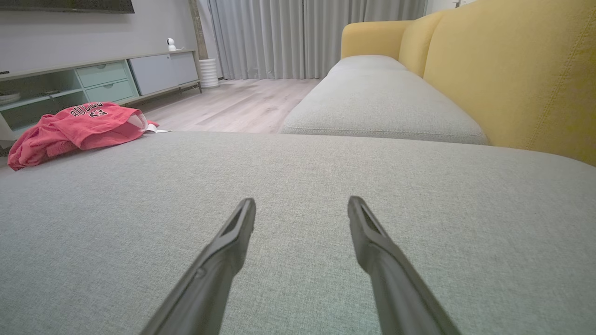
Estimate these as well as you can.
the low cabinet seen at x=93, y=81 range from camera (feet) = 5.7
sensor-to-point x=311, y=63 distance (feet) = 11.5
closest between point x=136, y=40 and point x=308, y=81 = point x=136, y=40
point x=80, y=266 depth value (feet) = 0.7
depth at point x=111, y=40 (feet) = 6.9
camera depth of point x=328, y=204 (feet) = 0.8
camera depth of point x=166, y=219 (feet) = 0.8
